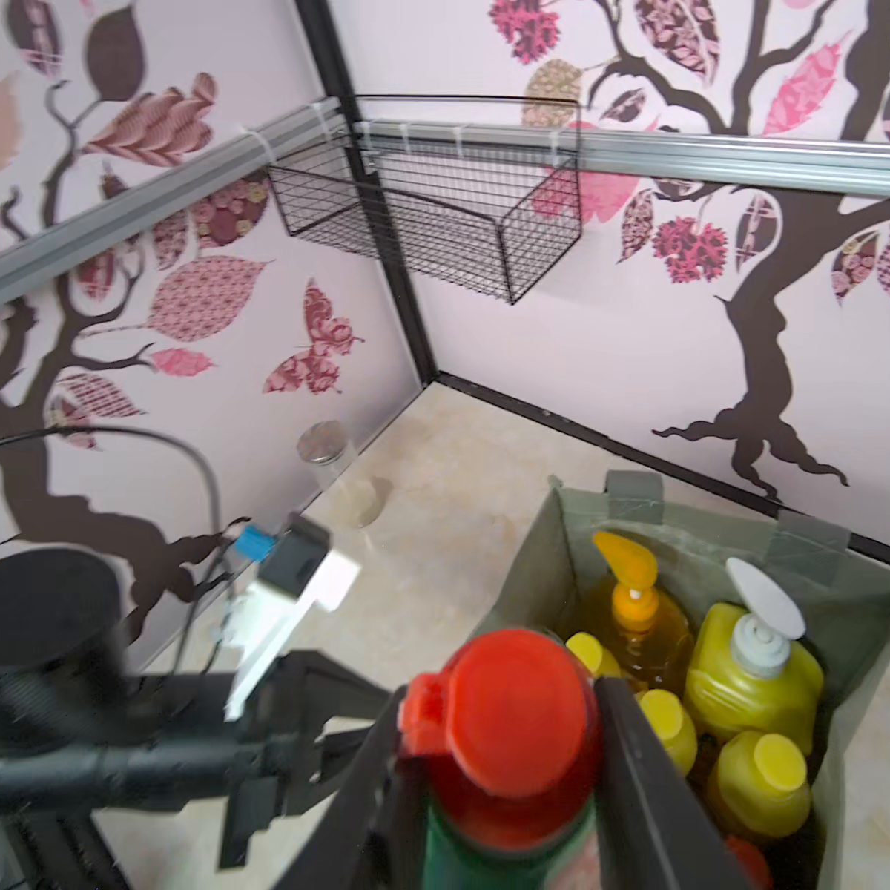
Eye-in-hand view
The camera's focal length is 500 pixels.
A rangefinder aimed at the dish soap at pixel (755, 678) accidentally measured the red cap at pixel (503, 721) instead. Is the resulting reading for the dish soap at pixel (755, 678) too high or too low?
too low

Suppose the robot picks up the dish soap at pixel (755, 678), then the red cap at pixel (503, 721). Which way does its hand move between the picks, right or left?
left

Between the red cap at pixel (503, 721) and the dish soap at pixel (755, 678), which has the smaller pixel column number, counting from the image's left edge: the dish soap at pixel (755, 678) or the red cap at pixel (503, 721)?
the red cap

Relative to the dish soap at pixel (755, 678), does the red cap at pixel (503, 721) belong to the foreground or the background of the shot?
the foreground

